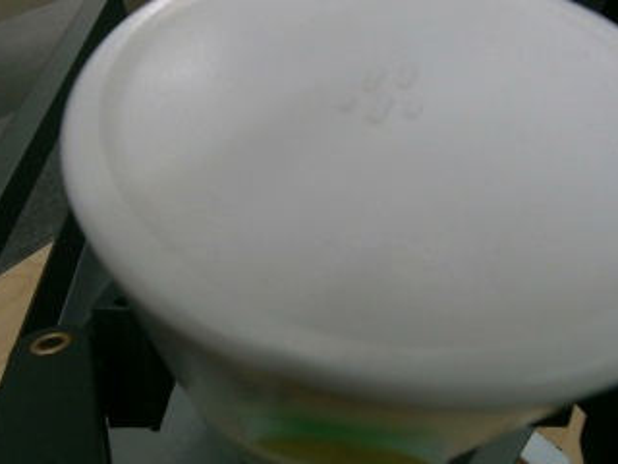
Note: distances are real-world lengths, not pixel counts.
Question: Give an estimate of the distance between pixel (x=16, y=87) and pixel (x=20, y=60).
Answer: 0.6 ft.

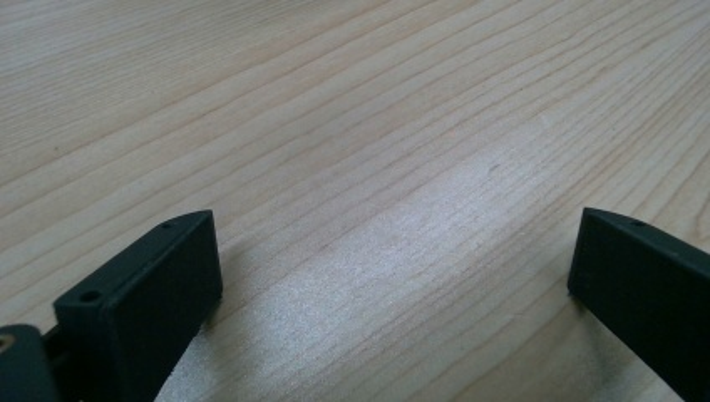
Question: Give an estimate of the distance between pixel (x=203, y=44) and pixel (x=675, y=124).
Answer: 0.7 ft.

